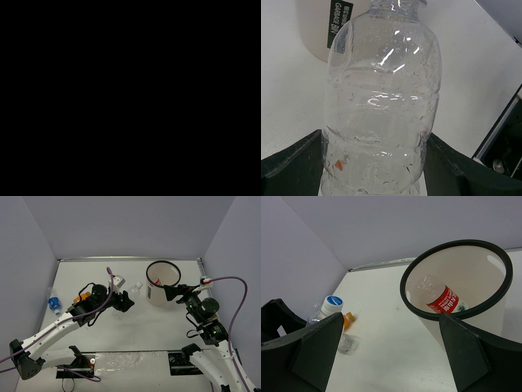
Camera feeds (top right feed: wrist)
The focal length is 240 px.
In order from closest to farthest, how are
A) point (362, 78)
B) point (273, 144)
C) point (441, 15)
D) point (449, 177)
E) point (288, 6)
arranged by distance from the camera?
point (449, 177)
point (362, 78)
point (273, 144)
point (288, 6)
point (441, 15)

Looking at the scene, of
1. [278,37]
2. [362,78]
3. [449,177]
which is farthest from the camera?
[278,37]

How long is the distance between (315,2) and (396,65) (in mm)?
236

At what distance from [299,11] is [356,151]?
12.10 inches

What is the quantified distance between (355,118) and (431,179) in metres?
0.049

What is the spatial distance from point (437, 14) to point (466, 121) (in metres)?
0.264

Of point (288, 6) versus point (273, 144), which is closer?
point (273, 144)

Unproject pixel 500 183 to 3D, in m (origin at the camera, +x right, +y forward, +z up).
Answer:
(0.032, 0.067, -0.025)

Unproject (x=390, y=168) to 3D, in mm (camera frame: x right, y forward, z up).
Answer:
(-1, 121, -36)

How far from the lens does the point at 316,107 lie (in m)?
0.397

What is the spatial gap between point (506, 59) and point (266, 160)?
616 millimetres

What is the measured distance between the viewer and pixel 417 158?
12.7 cm

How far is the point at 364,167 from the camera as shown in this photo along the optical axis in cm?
12.0

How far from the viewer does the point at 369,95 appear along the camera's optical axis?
0.114m

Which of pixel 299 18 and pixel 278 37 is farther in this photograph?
pixel 278 37

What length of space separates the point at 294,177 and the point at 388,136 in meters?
0.047

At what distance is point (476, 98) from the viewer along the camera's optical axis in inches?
20.49

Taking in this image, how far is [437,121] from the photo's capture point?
18.42 inches

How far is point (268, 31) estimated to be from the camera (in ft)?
1.364

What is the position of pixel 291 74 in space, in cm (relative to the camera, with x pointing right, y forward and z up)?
(-17.4, 40.2, 4.0)

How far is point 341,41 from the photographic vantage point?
11.9 centimetres

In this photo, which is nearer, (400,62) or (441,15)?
(400,62)

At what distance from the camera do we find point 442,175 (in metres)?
0.095
